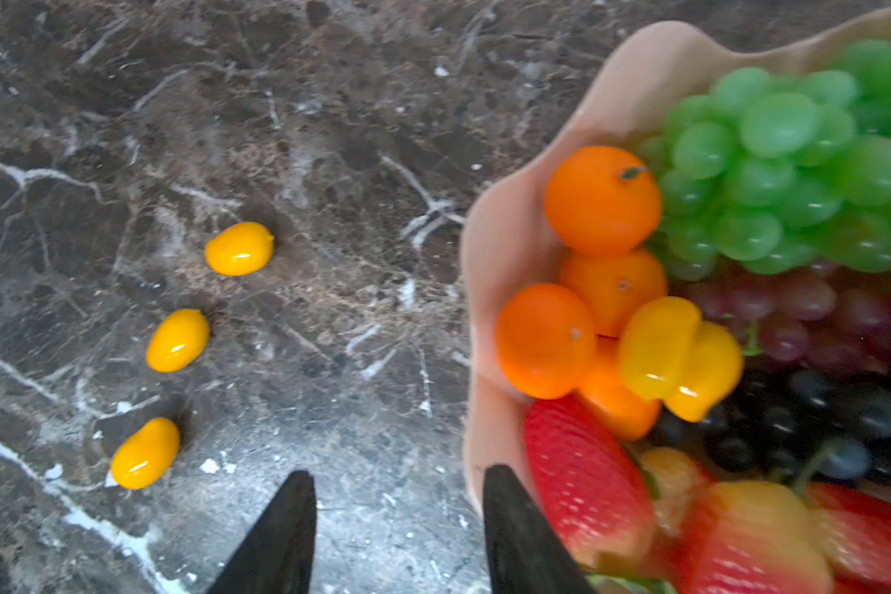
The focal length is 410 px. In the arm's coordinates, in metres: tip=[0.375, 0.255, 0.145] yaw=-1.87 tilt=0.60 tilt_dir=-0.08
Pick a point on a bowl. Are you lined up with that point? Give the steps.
Bowl: pixel (506, 225)
Where the gripper would land, going straight down: (431, 385)
Offset right in the image ≈ 0.036 m
Offset up in the image ≈ 0.072 m
Image right, in the arm's axes = (cos(yaw), sin(yaw)) = (cos(-1.87), sin(-1.87)) = (-0.295, -0.956)
Image up, in the arm's axes = (-sin(yaw), cos(yaw)) = (0.956, -0.295)
Move = offset right · image right + offset up · image up = 0.036 · (-0.295, -0.956) + 0.072 · (0.956, -0.295) = (0.058, -0.056) m
New position = tip + move = (0.375, 0.255) + (0.058, -0.056) = (0.433, 0.199) m
Distance to move = √(0.058² + (-0.056)²) = 0.081 m
Lined up (within 0.02 m)? 0.081 ≥ 0.02, so no
